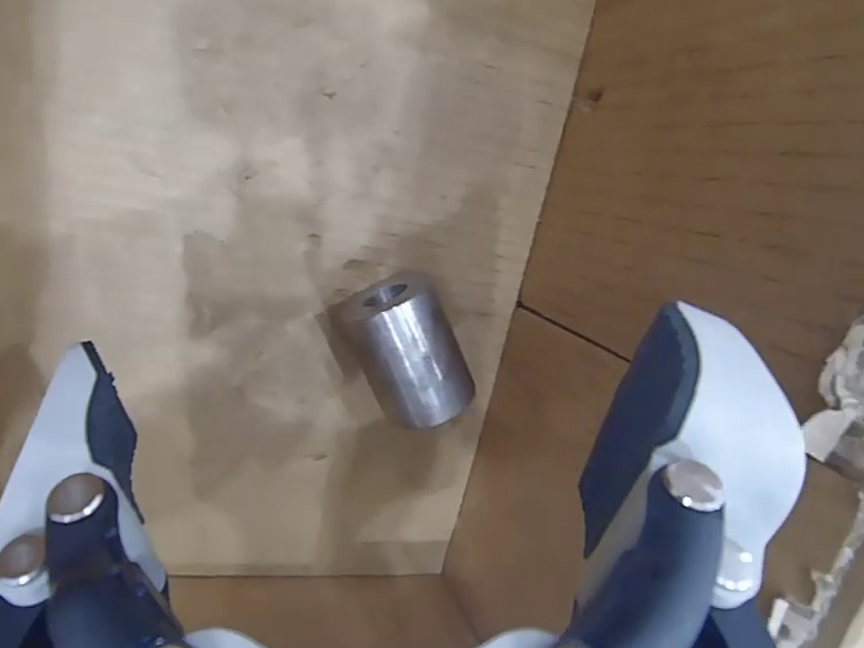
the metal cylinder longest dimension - 2.3 inches
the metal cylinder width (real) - 1.4 inches
